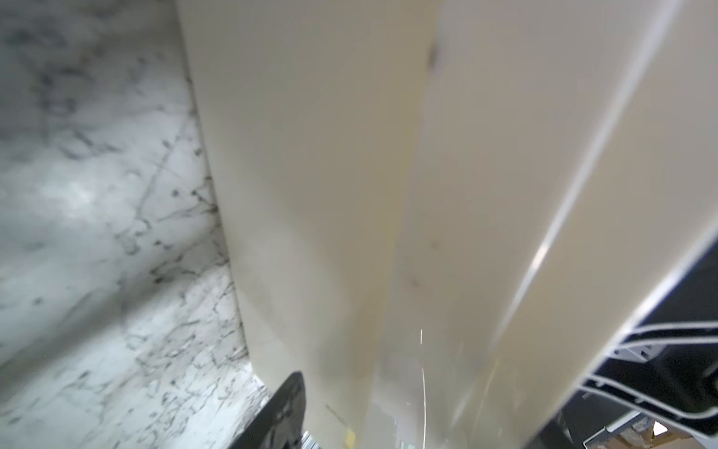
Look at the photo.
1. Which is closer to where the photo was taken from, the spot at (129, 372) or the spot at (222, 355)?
the spot at (129, 372)
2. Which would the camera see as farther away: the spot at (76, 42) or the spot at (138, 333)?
the spot at (138, 333)
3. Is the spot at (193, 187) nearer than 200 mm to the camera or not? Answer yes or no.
yes
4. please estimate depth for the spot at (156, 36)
62 mm
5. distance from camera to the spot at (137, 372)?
101 mm
